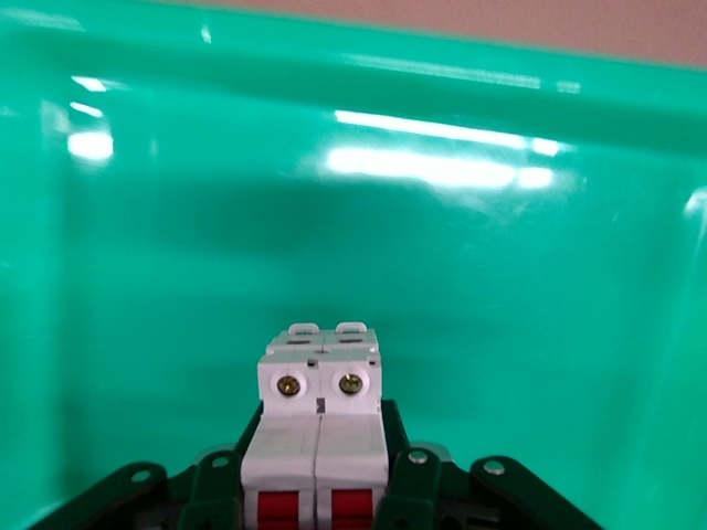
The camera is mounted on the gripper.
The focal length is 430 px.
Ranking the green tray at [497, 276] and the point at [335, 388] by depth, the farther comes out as the green tray at [497, 276].
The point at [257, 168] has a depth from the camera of 18.2 cm.
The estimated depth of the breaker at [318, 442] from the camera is 11.6 cm.
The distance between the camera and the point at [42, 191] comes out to 18.5 cm.
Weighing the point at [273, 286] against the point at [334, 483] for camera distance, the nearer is the point at [334, 483].
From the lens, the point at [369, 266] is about 18.9 cm away.
